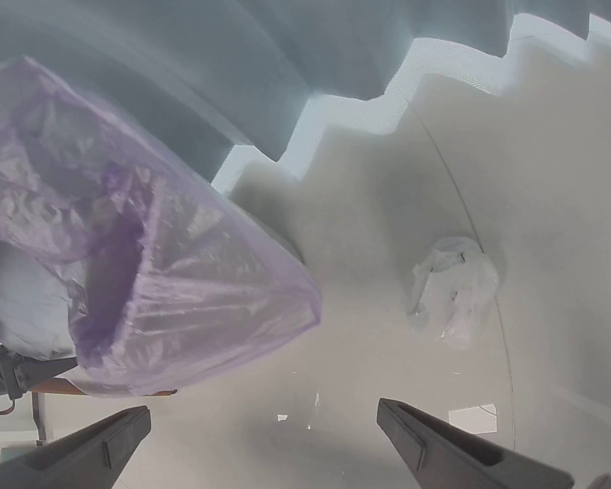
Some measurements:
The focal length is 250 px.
### hey which is further back, pixel column 248, row 155 or pixel column 291, row 442
pixel column 248, row 155

### Measure pixel column 363, row 433 to pixel column 248, row 155, straight line. Give it in inches. Number only.
19.5

### How far away does pixel column 363, row 433 sit from the point where this was shot (inches)? Number only.
8.9

### Could you check which is nearer to the camera, pixel column 252, row 172 or pixel column 280, row 69?
pixel column 280, row 69

